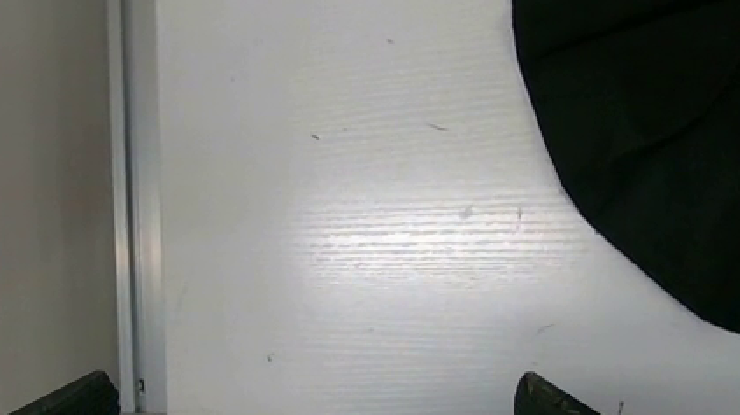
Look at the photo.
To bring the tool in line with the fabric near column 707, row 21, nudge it right.
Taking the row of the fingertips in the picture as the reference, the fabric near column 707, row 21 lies above it.
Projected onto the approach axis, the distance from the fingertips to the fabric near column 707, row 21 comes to 0.245 m.
